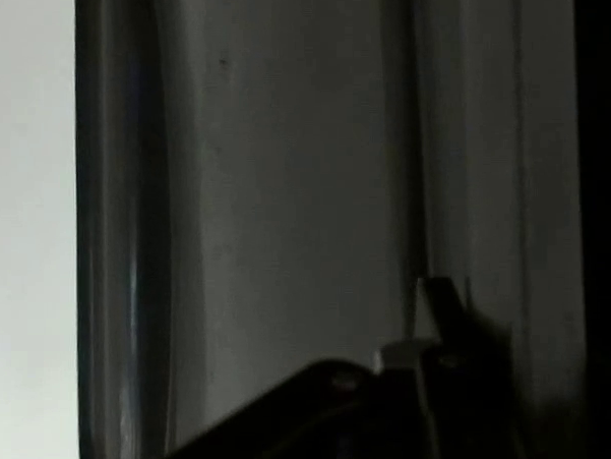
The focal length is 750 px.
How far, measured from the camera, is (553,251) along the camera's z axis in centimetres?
12.8

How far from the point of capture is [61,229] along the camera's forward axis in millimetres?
548

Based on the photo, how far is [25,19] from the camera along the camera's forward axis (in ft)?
1.83

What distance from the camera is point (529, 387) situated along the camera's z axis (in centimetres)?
12.3

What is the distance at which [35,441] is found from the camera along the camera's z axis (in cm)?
53.3

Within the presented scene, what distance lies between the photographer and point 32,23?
1.833 ft

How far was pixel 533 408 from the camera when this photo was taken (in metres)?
0.12

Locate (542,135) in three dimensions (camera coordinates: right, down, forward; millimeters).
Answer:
(42, -17, 132)

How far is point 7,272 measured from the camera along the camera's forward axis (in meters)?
0.55

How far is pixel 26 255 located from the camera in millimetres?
554

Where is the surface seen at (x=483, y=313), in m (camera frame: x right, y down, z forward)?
(0.033, 0.016, 0.139)

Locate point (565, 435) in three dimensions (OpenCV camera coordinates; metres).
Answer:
(0.038, 0.030, 0.108)
